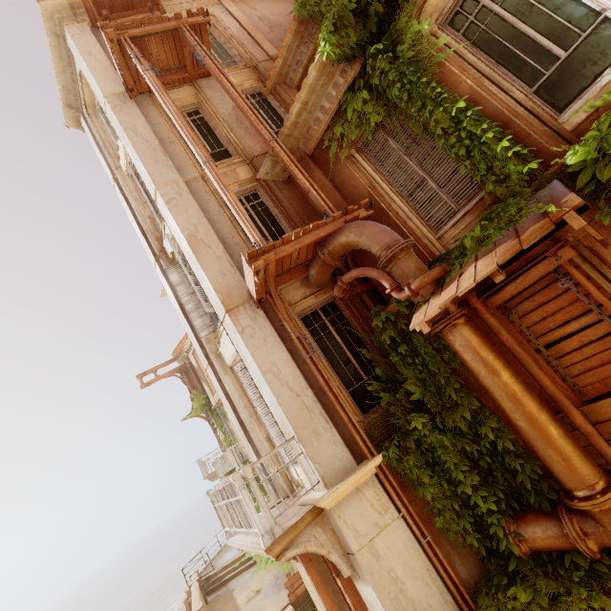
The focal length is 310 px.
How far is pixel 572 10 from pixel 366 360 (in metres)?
6.34

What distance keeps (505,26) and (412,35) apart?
136 centimetres

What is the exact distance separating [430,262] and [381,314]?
4.25 feet

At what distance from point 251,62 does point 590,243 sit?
11.3 metres

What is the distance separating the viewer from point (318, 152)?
273 inches

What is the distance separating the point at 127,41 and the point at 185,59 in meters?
1.59

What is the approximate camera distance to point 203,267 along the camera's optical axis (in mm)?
6793

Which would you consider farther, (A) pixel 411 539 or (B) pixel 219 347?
(B) pixel 219 347

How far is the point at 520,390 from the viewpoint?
430 centimetres

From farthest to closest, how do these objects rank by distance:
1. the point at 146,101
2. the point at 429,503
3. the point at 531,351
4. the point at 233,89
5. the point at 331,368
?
1. the point at 146,101
2. the point at 233,89
3. the point at 331,368
4. the point at 429,503
5. the point at 531,351

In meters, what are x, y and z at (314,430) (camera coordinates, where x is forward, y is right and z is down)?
(5.63, 0.17, 2.30)

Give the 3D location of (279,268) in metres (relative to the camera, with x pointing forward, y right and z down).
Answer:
(6.28, -0.54, -0.76)

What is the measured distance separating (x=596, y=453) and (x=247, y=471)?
5.24 meters

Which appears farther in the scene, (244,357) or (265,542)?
(244,357)

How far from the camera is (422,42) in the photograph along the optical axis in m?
5.06

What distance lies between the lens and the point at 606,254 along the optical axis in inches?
159

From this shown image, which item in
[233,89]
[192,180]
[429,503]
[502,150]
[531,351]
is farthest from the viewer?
[192,180]

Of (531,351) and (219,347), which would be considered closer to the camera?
(531,351)

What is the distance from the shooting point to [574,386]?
467 centimetres

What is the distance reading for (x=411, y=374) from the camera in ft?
18.6

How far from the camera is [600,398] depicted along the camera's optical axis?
4633 millimetres

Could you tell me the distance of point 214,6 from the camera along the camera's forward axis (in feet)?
37.8

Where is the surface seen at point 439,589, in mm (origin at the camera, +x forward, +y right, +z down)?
(4742, 2082, 4409)
